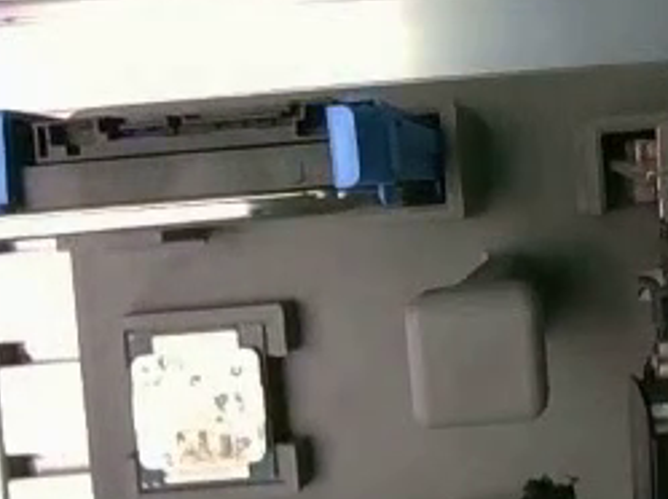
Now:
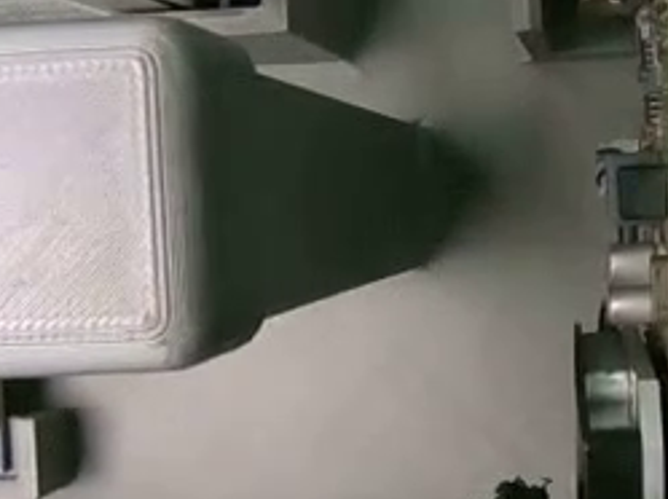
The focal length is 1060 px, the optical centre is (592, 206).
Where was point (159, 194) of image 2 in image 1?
[530, 358]
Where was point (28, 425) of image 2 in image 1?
[290, 448]
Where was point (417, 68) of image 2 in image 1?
[518, 220]
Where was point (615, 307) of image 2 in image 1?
[662, 369]
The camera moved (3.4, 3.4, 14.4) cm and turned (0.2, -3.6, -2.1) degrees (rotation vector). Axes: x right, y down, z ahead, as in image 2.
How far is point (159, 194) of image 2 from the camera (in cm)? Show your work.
Match in image 1: (530, 358)
Lens distortion: small
Corrected for the turn = (530, 358) rotated by (-0.2, 3.6, 2.1) degrees = (591, 360)
Disparity in x = 591 - 159 = 432 px
Pixels from centre = 591 - 592 = -1 px
Depth = (focal length * move right - pixels from centre * move ahead) / disparity = (1060 * 3.4 - (-1) * 14.4) / 432 = (3604 - (-14.4)) / 432 = 3618.4 / 432 = 8.4 cm
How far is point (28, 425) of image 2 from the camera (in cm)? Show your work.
Match in image 1: (290, 448)
Lens distortion: too large to triangulate
Depth ≈ 21.6 cm
